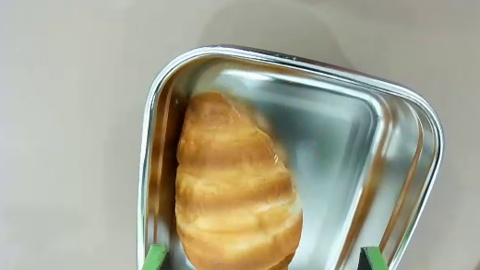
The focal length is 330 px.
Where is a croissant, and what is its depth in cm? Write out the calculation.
Pixel: (239, 213)
Edge pixels: (175, 205), (300, 205)
Size in pixels = 300 - 175 = 125 px
Physical size ≈ 6.6 cm
Depth = focal length × physical size / size in pixels = 330 × 6.6 / 125 = 17.4 cm
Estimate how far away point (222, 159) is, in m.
0.158
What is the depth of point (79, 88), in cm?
17.8
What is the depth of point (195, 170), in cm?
15.8
